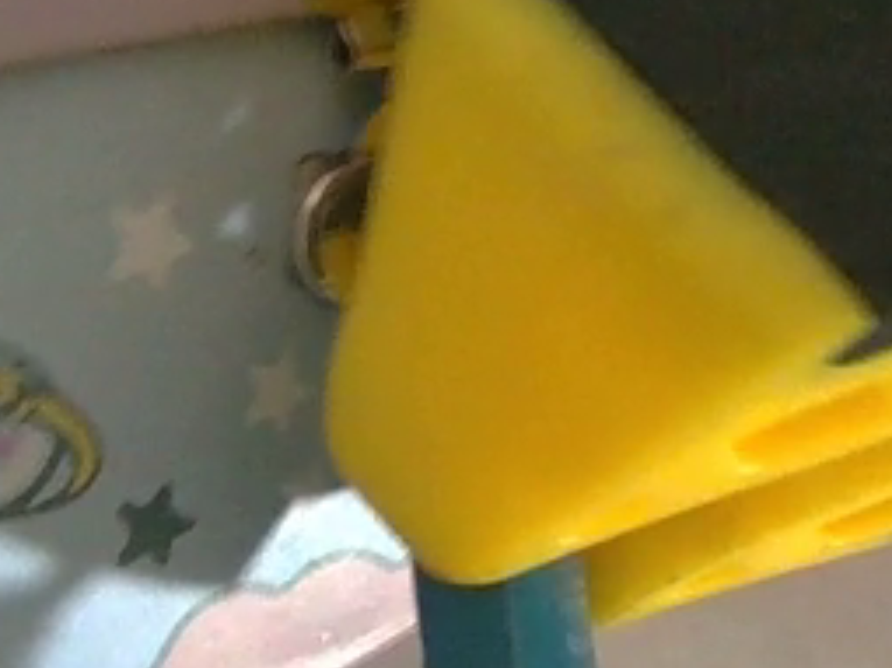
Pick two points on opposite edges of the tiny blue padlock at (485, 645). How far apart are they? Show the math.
Physical size ≈ 1.2 cm
Opposite edges: (425, 652), (592, 634)
Apparent size = √((592 − 425)² + (652 − 634)²) = 168 px
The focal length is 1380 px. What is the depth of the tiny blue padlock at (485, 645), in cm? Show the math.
Distance from the camera = focal length × physical size / apparent size = 1380 × 1.2 / 168 = 9.9 cm
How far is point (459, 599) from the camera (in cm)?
9.5
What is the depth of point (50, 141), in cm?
8.3
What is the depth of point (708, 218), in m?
0.070
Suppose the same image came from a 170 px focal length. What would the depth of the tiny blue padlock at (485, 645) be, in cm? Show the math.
Distance from the camera = focal length × physical size / apparent size = 170 × 1.2 / 168 = 1.2 cm
